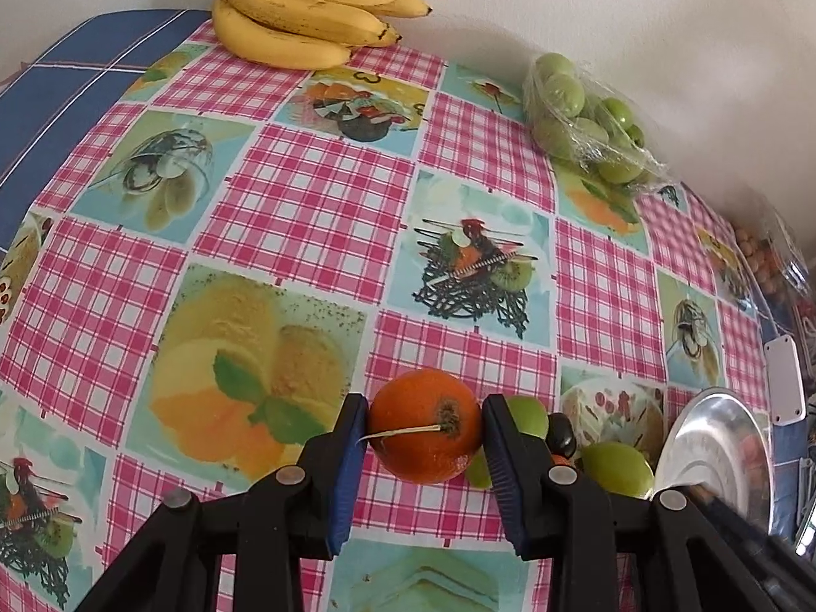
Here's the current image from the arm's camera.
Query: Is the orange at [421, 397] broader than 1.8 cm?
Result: Yes
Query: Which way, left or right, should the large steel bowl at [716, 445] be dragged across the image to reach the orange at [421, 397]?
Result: Left
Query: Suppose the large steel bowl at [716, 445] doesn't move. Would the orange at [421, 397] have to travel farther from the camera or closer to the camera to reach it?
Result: Farther
